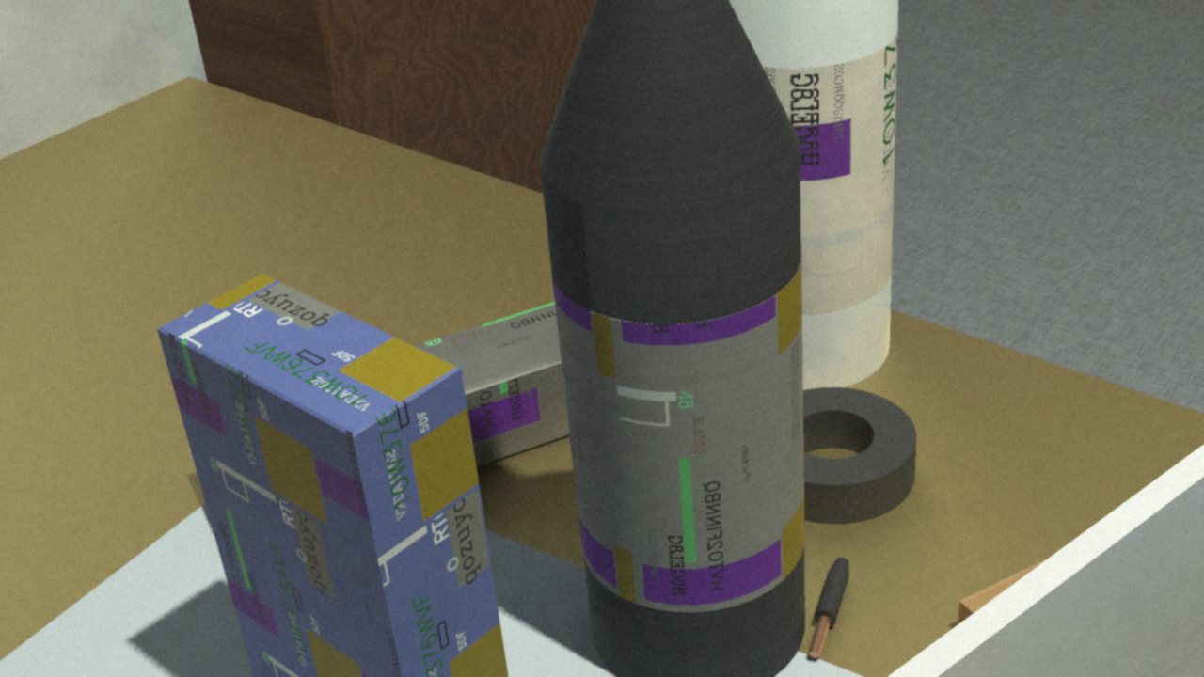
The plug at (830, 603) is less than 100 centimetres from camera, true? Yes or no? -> Yes
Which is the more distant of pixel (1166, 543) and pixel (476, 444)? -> Pixel (476, 444)
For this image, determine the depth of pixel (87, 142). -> 94.8 centimetres
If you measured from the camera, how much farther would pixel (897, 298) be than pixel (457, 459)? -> 153.4 centimetres
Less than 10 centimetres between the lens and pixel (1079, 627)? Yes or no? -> No
